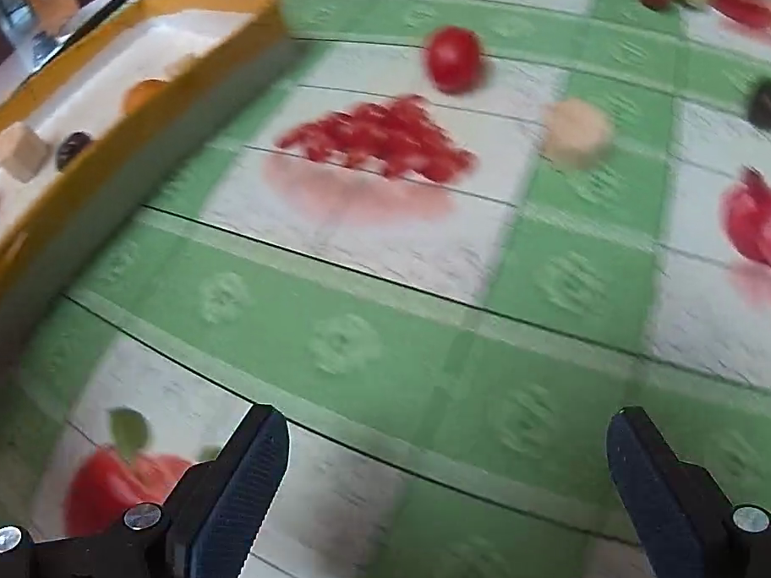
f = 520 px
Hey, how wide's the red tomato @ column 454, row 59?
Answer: 2.6 centimetres.
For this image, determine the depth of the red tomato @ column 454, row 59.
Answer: 22.2 centimetres.
